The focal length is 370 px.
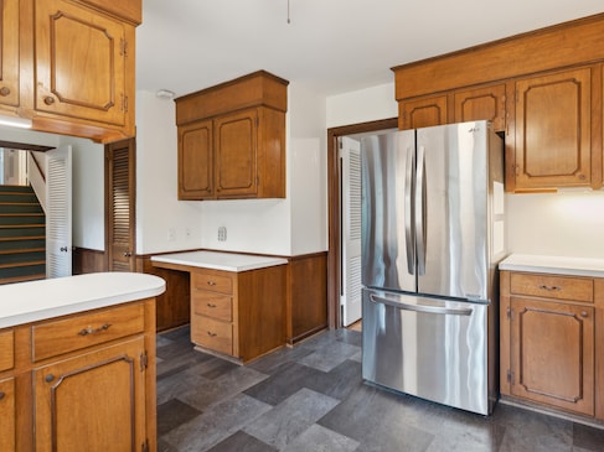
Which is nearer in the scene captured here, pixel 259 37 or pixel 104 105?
pixel 104 105

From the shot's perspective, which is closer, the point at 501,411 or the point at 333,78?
the point at 501,411

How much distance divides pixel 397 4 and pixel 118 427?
8.44 ft

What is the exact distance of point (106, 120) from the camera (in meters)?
1.78

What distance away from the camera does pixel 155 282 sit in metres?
1.78

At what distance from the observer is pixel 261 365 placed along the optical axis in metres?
3.12

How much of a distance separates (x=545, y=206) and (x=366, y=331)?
5.30 ft

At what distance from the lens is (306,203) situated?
3.69m

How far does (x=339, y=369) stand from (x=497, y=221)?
1.67 metres

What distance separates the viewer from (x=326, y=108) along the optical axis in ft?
12.8

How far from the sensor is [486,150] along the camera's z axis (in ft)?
7.25

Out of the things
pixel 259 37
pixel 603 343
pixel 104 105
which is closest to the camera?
pixel 104 105

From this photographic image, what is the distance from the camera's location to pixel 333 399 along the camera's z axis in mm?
2585

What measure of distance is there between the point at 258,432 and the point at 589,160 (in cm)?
261

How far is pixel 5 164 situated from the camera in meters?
7.62

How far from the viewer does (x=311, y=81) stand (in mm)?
3400

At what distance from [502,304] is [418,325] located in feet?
1.81

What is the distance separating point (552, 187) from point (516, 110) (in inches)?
22.6

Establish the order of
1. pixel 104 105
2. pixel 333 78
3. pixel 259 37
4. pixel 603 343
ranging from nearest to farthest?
pixel 104 105 → pixel 603 343 → pixel 259 37 → pixel 333 78

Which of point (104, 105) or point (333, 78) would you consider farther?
point (333, 78)

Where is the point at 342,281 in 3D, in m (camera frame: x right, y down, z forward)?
(0.44, 0.59, 3.99)

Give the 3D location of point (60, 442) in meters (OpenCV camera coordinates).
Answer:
(-0.92, 0.82, 1.45)

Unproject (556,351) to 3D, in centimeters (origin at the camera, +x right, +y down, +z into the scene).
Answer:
(154, 75, 226)
